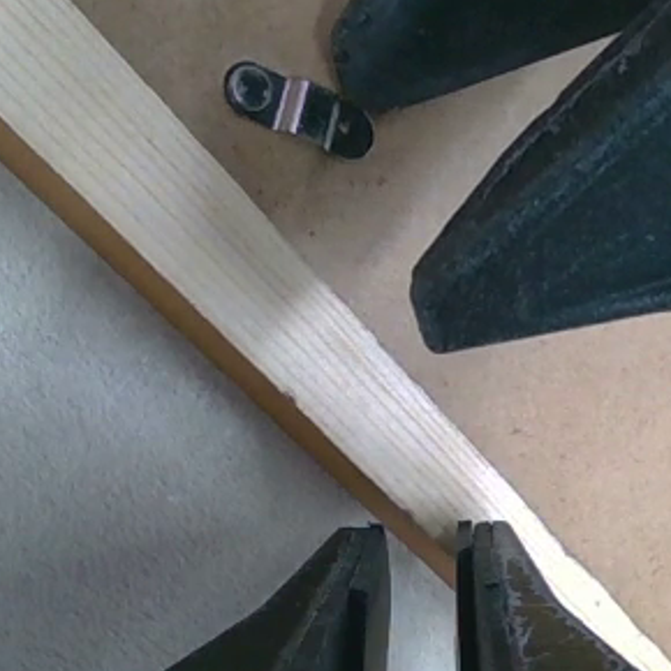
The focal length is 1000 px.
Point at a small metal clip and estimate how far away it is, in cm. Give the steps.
Position in the image: (295, 107)
Edges: (225, 78), (374, 140)
Size in pixels = sqrt((374 - 225)^2 + (140 - 78)^2) = 161 px
Actual size: about 2.3 cm
Depth = focal length * actual size / size in pixels = 1000 * 2.3 / 161 = 14.3 cm
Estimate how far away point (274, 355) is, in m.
0.129
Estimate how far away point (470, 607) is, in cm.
11.7
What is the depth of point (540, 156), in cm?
9.2
